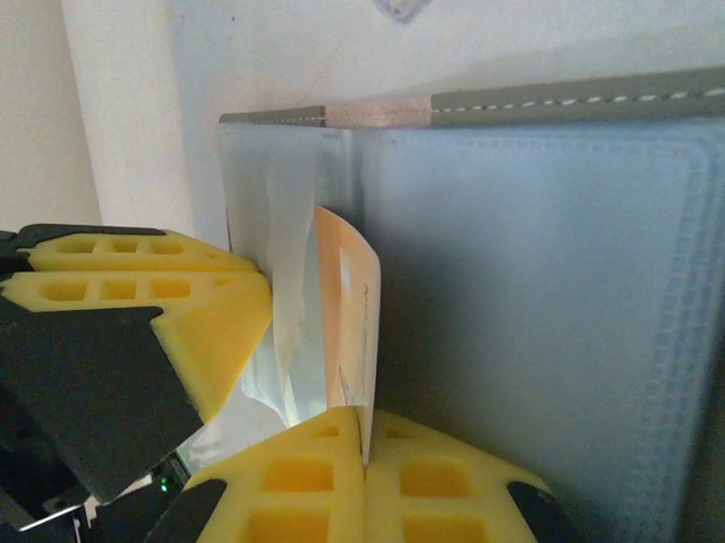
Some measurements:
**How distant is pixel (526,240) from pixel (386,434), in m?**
0.041 meters

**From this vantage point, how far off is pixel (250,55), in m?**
0.143 meters

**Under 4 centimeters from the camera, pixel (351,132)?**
no

